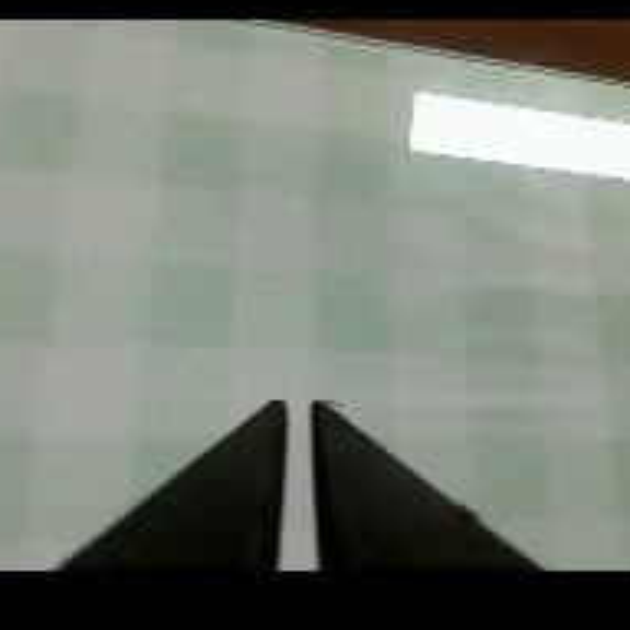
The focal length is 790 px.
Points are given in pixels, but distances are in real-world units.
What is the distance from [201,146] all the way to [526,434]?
0.208 metres

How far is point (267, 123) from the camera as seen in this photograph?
1.279ft

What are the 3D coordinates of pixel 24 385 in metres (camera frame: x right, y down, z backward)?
(-0.118, 0.029, -0.321)

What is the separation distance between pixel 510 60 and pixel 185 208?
0.708 ft

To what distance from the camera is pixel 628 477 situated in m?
0.387

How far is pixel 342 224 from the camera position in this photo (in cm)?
38.3

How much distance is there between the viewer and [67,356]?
0.329 m

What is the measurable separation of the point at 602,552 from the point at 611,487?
0.032 m

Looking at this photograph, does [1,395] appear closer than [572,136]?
Yes

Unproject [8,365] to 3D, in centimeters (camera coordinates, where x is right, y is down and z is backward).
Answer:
(-12.5, 2.1, -32.2)

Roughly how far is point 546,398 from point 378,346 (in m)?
0.089

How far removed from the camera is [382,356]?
0.368 m

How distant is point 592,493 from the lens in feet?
1.241

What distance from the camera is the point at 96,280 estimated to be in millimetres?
343

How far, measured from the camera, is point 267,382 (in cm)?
34.9

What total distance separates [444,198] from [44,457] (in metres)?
0.228

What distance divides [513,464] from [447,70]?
8.38 inches

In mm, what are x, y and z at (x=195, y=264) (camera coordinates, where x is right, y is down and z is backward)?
(-54, -23, -357)

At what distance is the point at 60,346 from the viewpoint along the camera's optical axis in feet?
1.082
